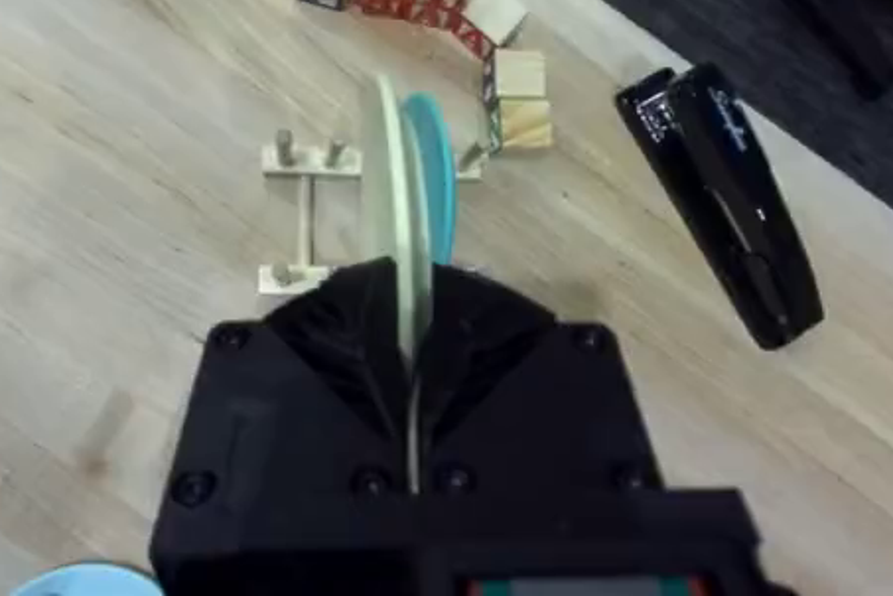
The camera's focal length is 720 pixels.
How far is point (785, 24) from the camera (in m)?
1.469
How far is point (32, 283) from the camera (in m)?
0.392
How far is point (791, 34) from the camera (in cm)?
146.9
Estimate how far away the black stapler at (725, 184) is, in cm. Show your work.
Real size ≈ 17.5 cm
Edge pixels: (659, 72), (810, 326)
Apparent size = √((810 - 659)² + (326 - 72)²) = 295 px
Depth = focal length × real size / apparent size = 720 × 17.5 / 295 = 42.7 cm
